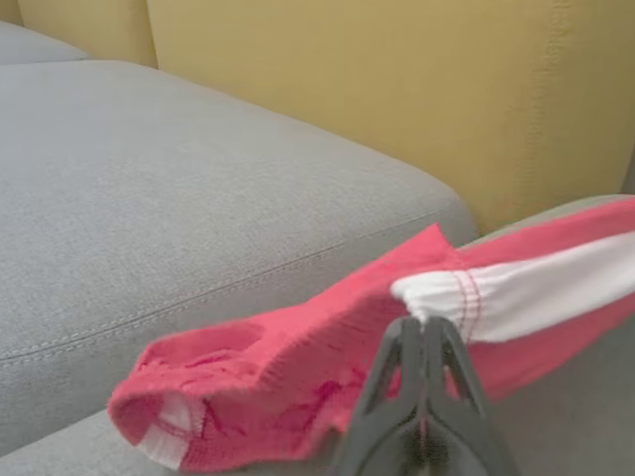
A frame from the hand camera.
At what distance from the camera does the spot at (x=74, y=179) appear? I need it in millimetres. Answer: Its depth is about 567 millimetres.
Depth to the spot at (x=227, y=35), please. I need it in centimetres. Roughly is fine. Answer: Around 110 centimetres.
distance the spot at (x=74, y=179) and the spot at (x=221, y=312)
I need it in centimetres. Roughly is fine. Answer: About 23 centimetres, straight-line.
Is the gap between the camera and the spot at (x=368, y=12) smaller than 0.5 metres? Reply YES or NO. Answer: NO
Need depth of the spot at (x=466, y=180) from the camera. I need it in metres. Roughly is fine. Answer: It's roughly 0.68 metres from the lens.
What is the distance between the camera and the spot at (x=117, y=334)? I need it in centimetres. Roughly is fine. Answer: The depth is 40 centimetres.
